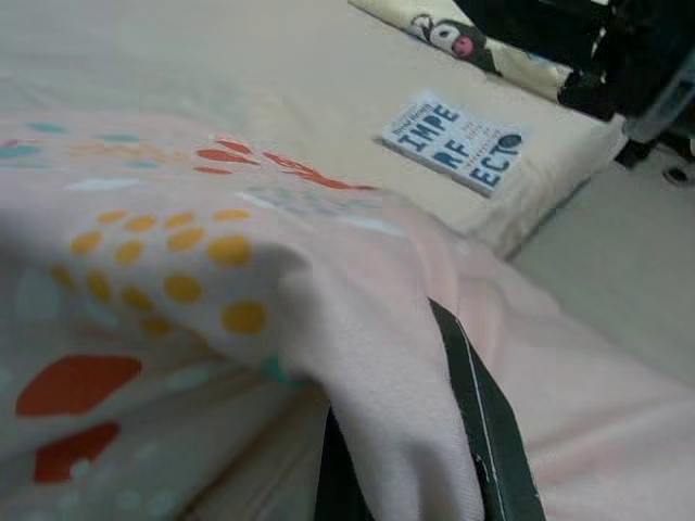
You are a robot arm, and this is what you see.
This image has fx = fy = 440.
> Depth estimate for pixel x=5, y=105, please.
20.7 in
> Could you estimate how far pixel x=447, y=182 is from the camera?
24.1 in
> How far is pixel x=98, y=17 from pixel x=97, y=401?
35.1 in
> Need depth of pixel x=357, y=493 from the camera.
2.4 in
